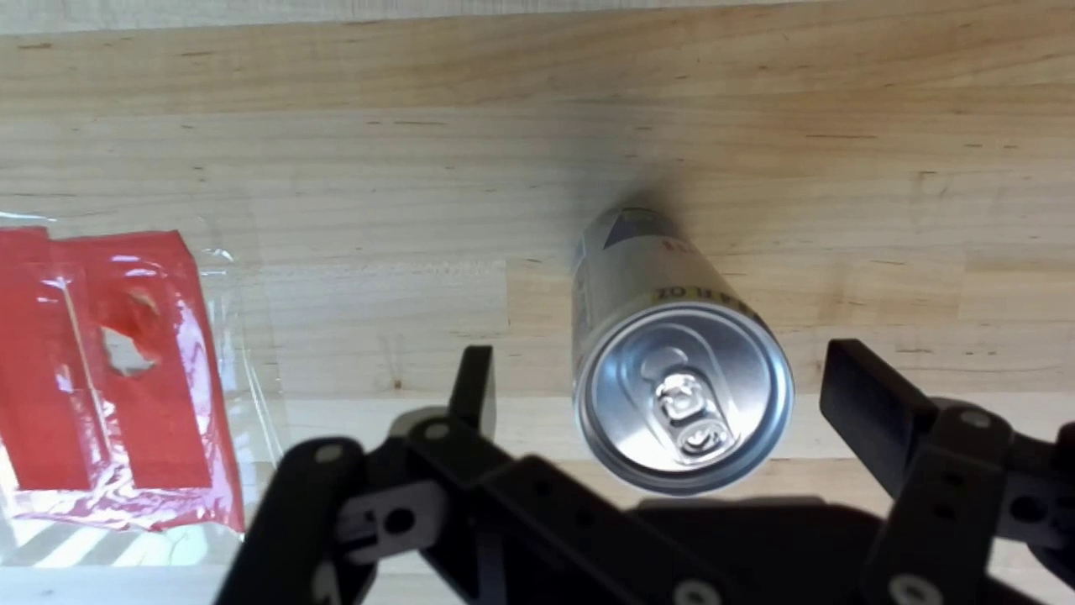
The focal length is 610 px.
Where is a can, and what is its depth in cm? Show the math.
Pixel: (684, 389)
Endpoints: (581, 430), (733, 291)
Span in the image = √((733 − 581)² + (430 − 291)²) = 206 px
True span ≈ 4.9 cm
Distance from the camera = focal length × true span ÷ span in the image = 610 × 4.9 ÷ 206 = 14.5 cm
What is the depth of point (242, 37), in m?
0.252
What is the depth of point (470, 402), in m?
0.127
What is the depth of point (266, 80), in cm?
25.7
